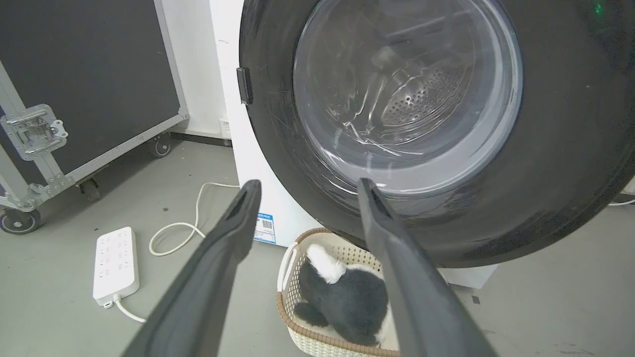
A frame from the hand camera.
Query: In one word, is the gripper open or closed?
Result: Open
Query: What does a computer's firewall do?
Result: Blocks unwanted network traffic
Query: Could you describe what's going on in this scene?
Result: A white front-loading machine with a large round, dark-rimmed door stands on a grey floor, with a basket holding a dark and white fuzzy item below it. To the left are a white power strip with a cord and a dark panelled case on wheels. Two dark gripper fingers reach in from the bottom of the view.
Query: Need depth of the spot at 515,244 from the camera. Use centimeters.
Result: I'd say 33.4 centimetres.
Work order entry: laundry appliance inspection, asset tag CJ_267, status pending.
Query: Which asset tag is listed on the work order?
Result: The asset tag listed is CJ_267.
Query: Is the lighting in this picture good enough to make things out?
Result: Yes, the scene is evenly and brightly lit, so the main objects are easy to make out.
